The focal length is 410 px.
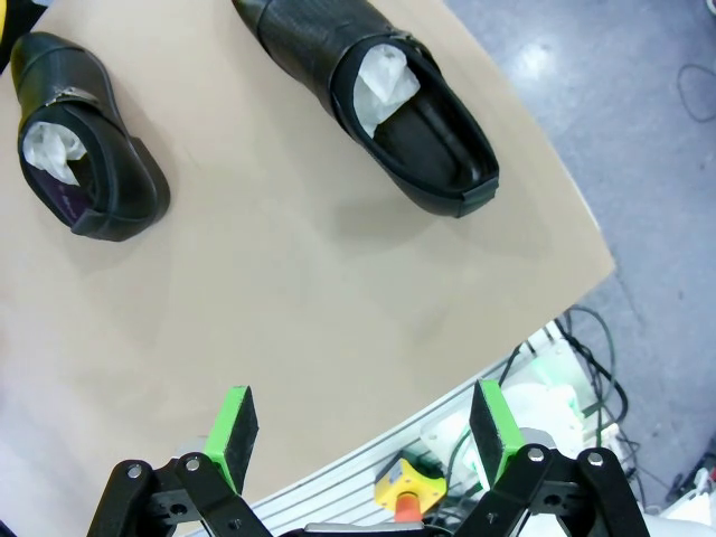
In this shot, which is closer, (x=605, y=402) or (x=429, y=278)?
(x=429, y=278)

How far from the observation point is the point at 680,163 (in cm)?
110.9

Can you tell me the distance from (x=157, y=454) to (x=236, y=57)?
0.437 meters

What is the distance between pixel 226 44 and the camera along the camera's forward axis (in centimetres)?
29.7

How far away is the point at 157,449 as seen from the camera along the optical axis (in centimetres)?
41.3

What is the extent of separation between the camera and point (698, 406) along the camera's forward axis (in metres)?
1.368

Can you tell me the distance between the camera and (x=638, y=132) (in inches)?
43.19

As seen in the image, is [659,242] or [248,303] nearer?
[248,303]

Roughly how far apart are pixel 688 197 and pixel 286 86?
1546 millimetres

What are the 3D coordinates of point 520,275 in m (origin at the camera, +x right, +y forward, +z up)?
(0.146, 0.345, 0.001)

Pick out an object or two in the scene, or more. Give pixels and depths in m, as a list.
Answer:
- table (281,337): 0.367 m

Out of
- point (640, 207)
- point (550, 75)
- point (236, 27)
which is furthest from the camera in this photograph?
point (640, 207)

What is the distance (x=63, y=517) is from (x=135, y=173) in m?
0.638

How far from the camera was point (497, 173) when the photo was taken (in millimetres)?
229

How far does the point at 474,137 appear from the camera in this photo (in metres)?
0.243

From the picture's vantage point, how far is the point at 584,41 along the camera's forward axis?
1035mm

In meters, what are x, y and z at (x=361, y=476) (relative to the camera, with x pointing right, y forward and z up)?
(0.008, 0.579, -0.307)

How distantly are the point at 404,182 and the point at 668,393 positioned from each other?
1809 millimetres
